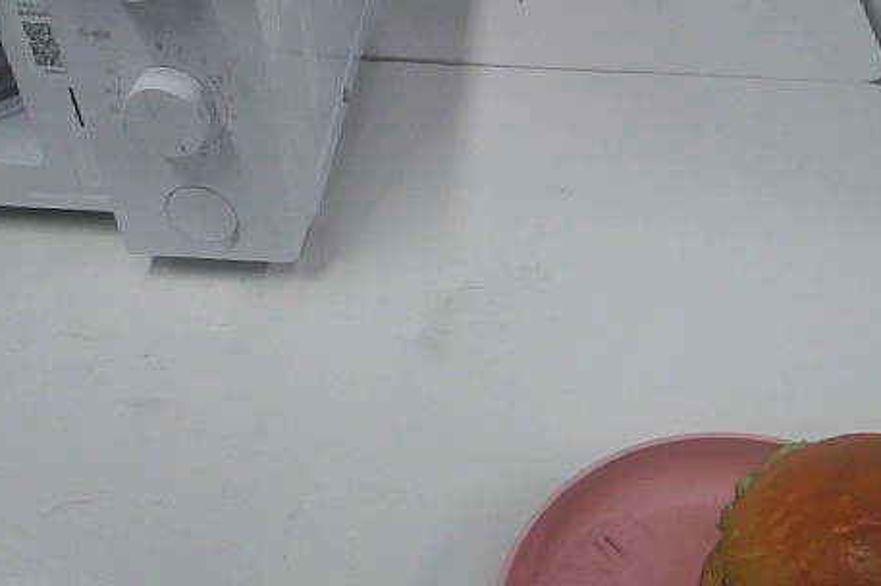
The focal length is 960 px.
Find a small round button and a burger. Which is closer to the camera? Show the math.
Small round button: at (201, 213), depth ≈ 49.7 cm
Burger: at (874, 525), depth ≈ 29.0 cm
Compare the depths: 29.0 < 49.7
Answer: burger
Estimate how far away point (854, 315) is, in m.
0.53
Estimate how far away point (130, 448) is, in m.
0.45
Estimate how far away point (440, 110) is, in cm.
64.8
